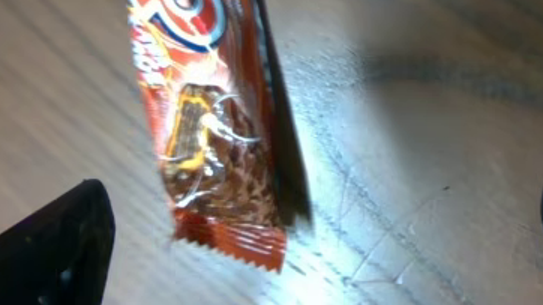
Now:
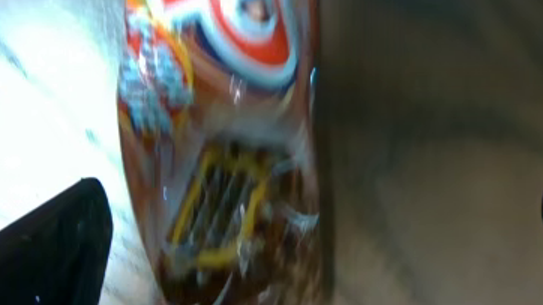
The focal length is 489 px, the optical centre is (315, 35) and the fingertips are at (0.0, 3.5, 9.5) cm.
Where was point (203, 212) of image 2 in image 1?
[183, 133]
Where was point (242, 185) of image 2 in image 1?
[199, 115]
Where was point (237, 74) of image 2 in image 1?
[185, 43]
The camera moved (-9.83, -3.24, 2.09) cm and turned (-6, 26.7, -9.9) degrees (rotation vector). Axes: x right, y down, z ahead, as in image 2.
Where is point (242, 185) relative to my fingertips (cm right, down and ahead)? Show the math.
In image 1: (199, 115)
Lens distortion: small
With the camera's turn undone = (199, 115) rotated by (6, -26.7, 9.9) degrees = (-104, 27)
Shift in x = -104 - 242 = -346 px
Pixels from centre = -104 - 315 = -419 px
Depth = (focal length * move right - pixels from centre * move ahead) / shift = (489 * (-9.83) - (-419) * 2.09) / (-346) = (-4806.87 - (-875.71)) / (-346) = -3931.16 / (-346) = 11.4 cm
Right of the camera = (x - centre x) * depth / focal length = (242 - 315) * 11.4 / 489 = -1.7 cm
Down from the camera = (y - centre y) * depth / focal length = (185 - 35) * 11.4 / 489 = 3.5 cm
From the fingertips = (right, down, depth) - fingertips = (-1.7, 3.5, 11.4) - (0.0, 3.5, 9.5) = (-1.7, 0.0, 1.9) cm
Between the fingers? no
